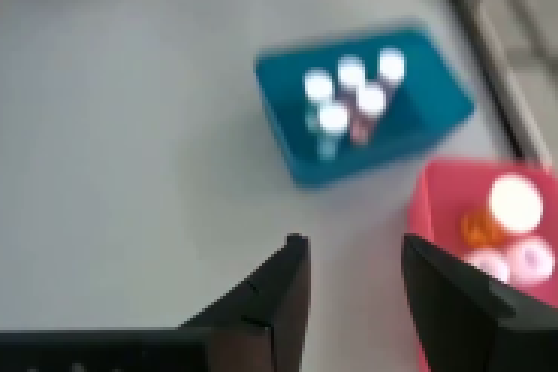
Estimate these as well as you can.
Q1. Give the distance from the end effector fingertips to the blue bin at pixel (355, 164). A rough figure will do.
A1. 22 cm

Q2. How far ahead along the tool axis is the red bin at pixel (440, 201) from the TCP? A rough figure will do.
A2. 22 cm

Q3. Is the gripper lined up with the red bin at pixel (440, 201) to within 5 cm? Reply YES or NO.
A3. NO

